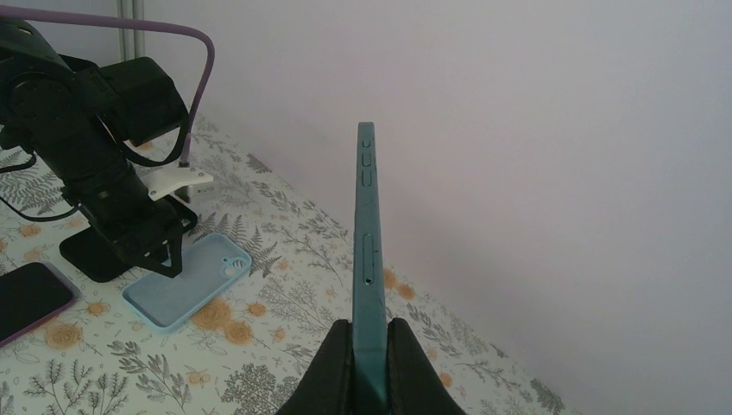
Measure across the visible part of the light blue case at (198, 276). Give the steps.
Actual span ≈ 14.8 cm
Endpoints: (139, 316), (240, 249)
Span in pixels = √((240 - 139)² + (316 - 249)²) = 121 px
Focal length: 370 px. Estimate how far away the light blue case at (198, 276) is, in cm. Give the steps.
Distance = focal length × actual span / span in pixels = 370 × 14.8 / 121 = 45.3 cm
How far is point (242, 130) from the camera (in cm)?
67.6
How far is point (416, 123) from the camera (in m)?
0.49
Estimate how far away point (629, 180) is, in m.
0.39
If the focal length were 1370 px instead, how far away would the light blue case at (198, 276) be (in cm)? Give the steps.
Distance = focal length × actual span / span in pixels = 1370 × 14.8 / 121 = 167.6 cm
